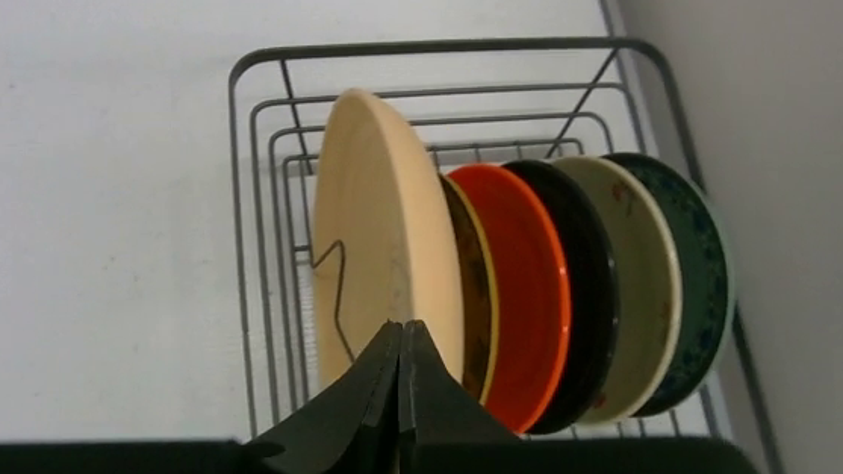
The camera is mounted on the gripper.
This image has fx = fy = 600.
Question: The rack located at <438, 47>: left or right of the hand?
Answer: right

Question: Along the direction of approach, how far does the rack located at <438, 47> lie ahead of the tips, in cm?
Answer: 23.8

